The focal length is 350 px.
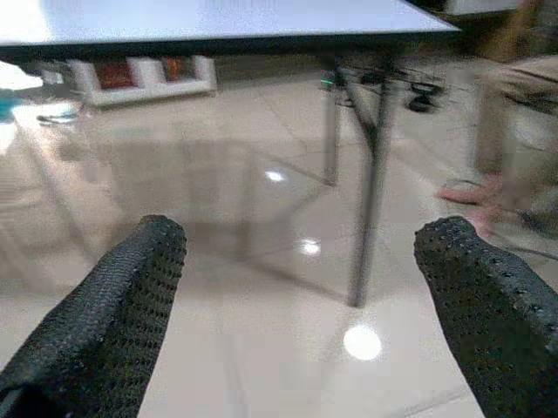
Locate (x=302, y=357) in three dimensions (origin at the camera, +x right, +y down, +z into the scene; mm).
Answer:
(62, 366, 846)

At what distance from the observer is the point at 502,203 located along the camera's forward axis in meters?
1.125

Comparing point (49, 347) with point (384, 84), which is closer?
point (49, 347)

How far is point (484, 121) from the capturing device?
112.7 centimetres

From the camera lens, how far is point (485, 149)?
1150 millimetres

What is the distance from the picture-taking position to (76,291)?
0.209ft

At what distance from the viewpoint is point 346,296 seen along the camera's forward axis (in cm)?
96.3

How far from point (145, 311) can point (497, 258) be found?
7.5 centimetres

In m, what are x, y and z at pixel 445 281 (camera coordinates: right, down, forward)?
(0.042, 0.019, 0.087)

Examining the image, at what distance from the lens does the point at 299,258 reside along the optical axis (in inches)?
42.37

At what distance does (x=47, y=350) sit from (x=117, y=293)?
0.013 m

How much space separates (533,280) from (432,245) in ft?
0.092

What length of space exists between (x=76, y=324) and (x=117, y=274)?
0.039ft

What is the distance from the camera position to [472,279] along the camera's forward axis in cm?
7.7

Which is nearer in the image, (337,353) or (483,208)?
(337,353)

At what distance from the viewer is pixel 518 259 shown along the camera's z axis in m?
0.074

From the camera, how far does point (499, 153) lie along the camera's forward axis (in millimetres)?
1137

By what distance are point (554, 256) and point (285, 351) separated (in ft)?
2.783

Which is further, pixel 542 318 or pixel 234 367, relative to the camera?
pixel 234 367

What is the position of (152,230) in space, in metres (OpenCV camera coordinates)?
(-0.030, 0.006, 0.085)

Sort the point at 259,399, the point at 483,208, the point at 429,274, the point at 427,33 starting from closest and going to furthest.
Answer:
the point at 429,274, the point at 427,33, the point at 259,399, the point at 483,208

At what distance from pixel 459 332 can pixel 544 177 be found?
1183mm

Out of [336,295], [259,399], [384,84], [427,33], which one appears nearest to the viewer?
[427,33]
